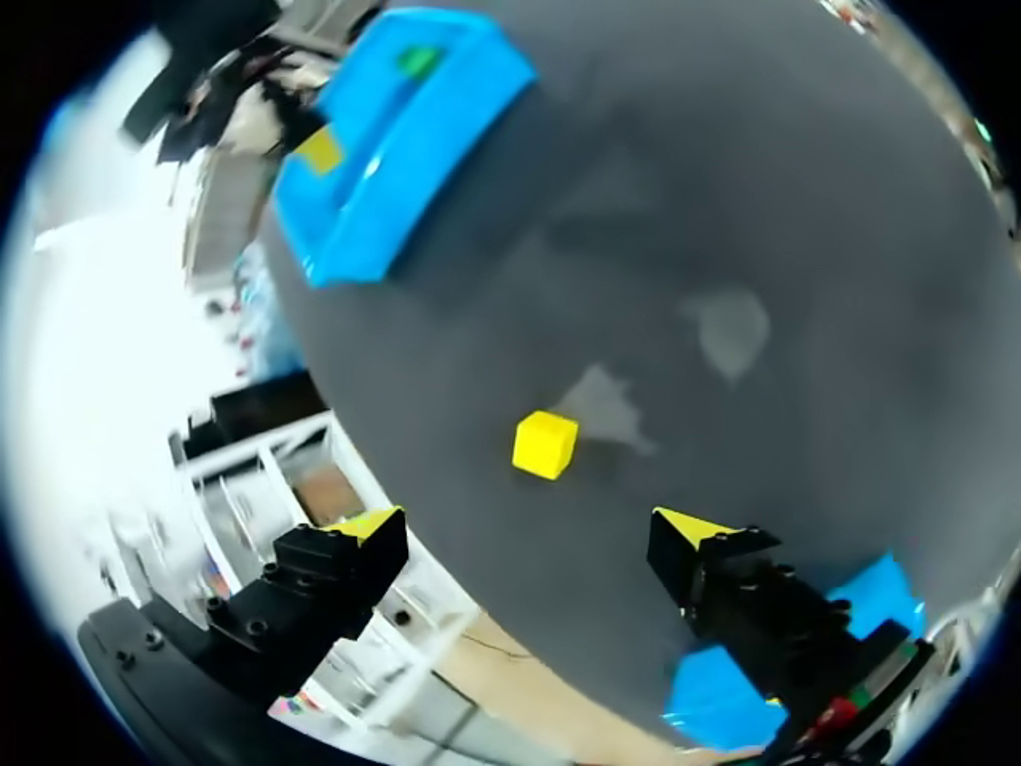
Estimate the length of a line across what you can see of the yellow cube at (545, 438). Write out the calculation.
True size ≈ 4.0 cm
Edge pixels: (534, 474), (553, 414)
Size in pixels = √((553 - 534)² + (474 - 414)²) = 63 px
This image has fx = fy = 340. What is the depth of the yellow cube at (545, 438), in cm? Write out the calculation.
Distance from the camera = focal length · true size / size in pixels = 340 · 4.0 / 63 = 21.6 cm
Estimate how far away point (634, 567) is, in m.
0.224
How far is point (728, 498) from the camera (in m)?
0.182
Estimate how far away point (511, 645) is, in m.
1.421
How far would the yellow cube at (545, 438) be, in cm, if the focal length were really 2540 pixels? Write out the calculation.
Distance from the camera = focal length · true size / size in pixels = 2540 · 4.0 / 63 = 161.3 cm
